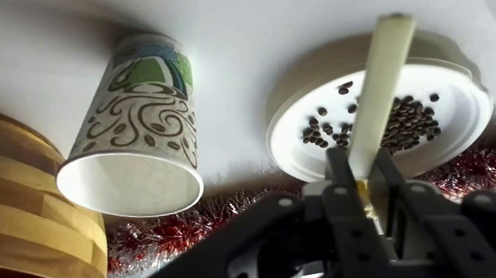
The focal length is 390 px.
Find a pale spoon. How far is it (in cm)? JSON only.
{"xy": [379, 88], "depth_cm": 13.4}
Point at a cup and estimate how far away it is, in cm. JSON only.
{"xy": [135, 120], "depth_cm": 23.3}
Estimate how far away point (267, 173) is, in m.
0.479
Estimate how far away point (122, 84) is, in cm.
25.2
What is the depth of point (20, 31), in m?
0.281
